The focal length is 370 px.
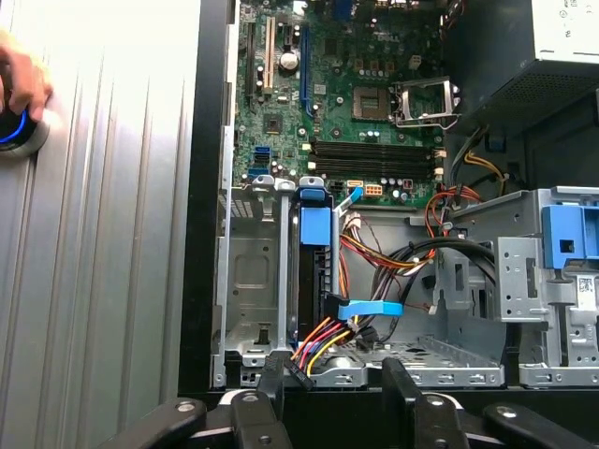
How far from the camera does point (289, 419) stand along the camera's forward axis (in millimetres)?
227

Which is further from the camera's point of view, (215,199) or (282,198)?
(282,198)

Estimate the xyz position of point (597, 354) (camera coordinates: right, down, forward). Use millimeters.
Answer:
(215, 91, 264)

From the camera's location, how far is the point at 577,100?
354mm

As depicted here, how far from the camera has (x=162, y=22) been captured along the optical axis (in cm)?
43.8

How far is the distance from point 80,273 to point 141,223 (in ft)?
0.27

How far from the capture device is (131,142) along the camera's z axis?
0.42 m

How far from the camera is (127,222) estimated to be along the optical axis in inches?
15.97

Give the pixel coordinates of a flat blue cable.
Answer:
[370,307]

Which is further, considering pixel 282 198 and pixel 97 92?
pixel 97 92

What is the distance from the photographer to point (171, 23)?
0.44 metres

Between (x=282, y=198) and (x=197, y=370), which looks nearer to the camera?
(x=197, y=370)

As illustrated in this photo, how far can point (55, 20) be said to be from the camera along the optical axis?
430 millimetres

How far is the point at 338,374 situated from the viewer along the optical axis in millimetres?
239

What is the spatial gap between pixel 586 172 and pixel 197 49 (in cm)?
36.9

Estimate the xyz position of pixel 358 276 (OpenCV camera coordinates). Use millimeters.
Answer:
(66, 53, 413)

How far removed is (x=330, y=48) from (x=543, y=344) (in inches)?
14.36

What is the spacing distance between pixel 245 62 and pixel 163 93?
0.10 m
